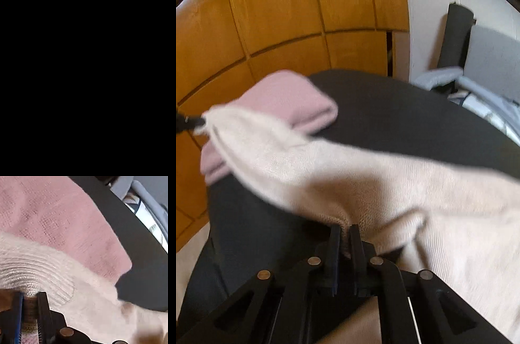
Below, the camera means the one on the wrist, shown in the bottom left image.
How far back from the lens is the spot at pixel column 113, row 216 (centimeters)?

approximately 45.9 centimeters

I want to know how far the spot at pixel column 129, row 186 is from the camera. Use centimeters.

approximately 70.4 centimeters

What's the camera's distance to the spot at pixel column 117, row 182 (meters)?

approximately 0.647 meters

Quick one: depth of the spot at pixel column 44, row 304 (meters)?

approximately 0.107 meters

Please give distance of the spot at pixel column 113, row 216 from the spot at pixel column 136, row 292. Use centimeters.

approximately 20.1 centimeters

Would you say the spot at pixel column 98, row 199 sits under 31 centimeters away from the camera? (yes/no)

no

